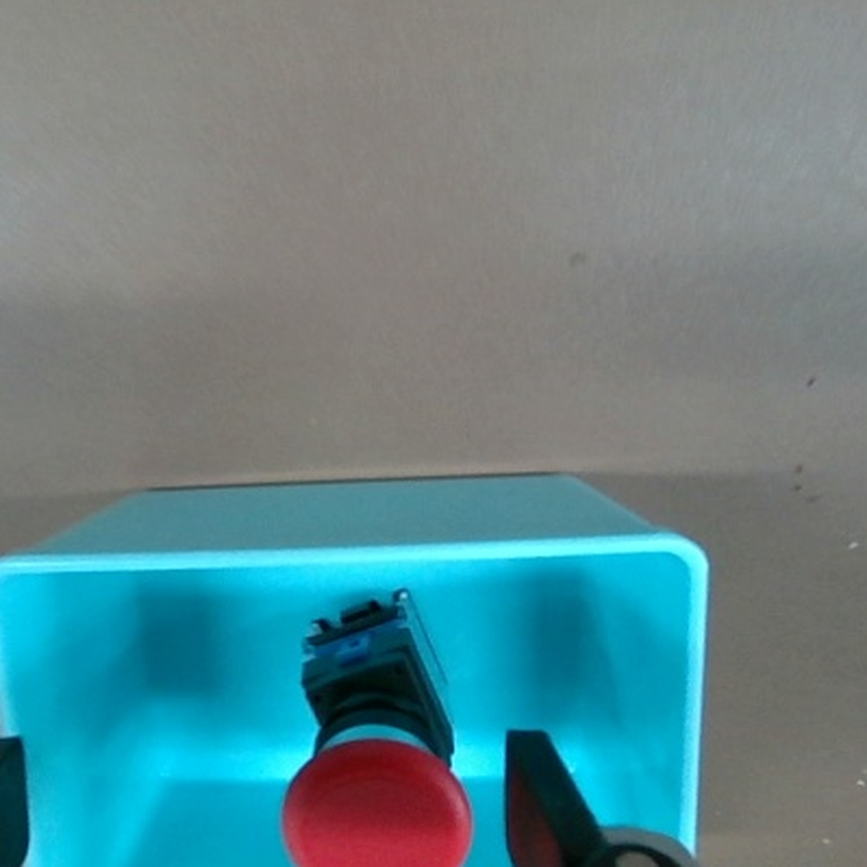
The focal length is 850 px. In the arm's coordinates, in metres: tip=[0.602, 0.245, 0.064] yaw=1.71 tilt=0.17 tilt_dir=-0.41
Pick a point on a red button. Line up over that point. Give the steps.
Red button: pixel (372, 818)
Going straight down, the gripper lands at: (308, 598)
Offset right in the picture ≈ 0.021 m
Offset up in the picture ≈ -0.012 m
Picture right, in the arm's axes = (cos(yaw), sin(yaw)) = (cos(1.71), sin(1.71)) = (-0.139, 0.990)
Picture up, in the arm's axes = (-sin(yaw), cos(yaw)) = (-0.990, -0.139)
Move = offset right * picture right + offset up * picture up = 0.021 * (-0.139, 0.990) + (-0.012) * (-0.990, -0.139) = (0.009, 0.022) m
Goal = tip + move = (0.602, 0.245) + (0.009, 0.022) = (0.611, 0.267) m
Length of the move = sqrt(0.009^2 + 0.022^2) = 0.024 m
Lined up already (within 0.02 m)? 0.024 >= 0.02, so no
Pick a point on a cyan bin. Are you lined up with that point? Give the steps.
Cyan bin: pixel (670, 622)
Going straight down, the gripper lands at: (308, 598)
Offset right in the picture ≈ 0.080 m
Offset up in the picture ≈ 0.021 m (measured in the arm's xy plane; from this camera angle, the point appears below the landing spot)
Picture right, in the arm's axes = (cos(yaw), sin(yaw)) = (cos(1.71), sin(1.71)) = (-0.139, 0.990)
Picture up, in the arm's axes = (-sin(yaw), cos(yaw)) = (-0.990, -0.139)
Move = offset right * picture right + offset up * picture up = 0.080 * (-0.139, 0.990) + 0.021 * (-0.990, -0.139) = (-0.032, 0.076) m
Goal = tip + move = (0.602, 0.245) + (-0.032, 0.076) = (0.570, 0.321) m
Length of the move = sqrt((-0.032)^2 + 0.076^2) = 0.082 m
Lined up (within 0.02 m)? 0.082 >= 0.02, so no
